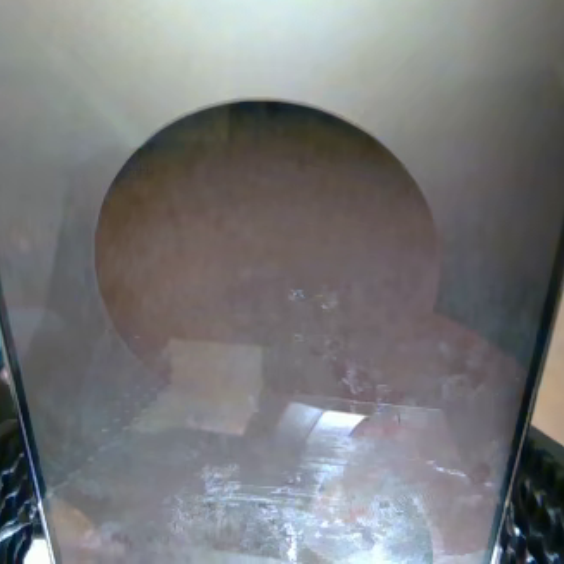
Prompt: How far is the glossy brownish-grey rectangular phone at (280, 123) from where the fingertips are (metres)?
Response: 0.056 metres

